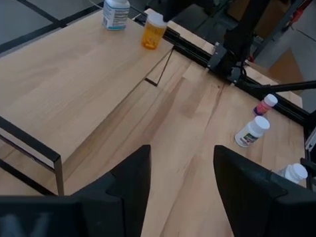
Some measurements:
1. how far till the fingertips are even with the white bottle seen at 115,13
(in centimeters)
It's 41.3cm.
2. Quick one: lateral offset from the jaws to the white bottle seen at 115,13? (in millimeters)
Best guess: 120mm to the left.
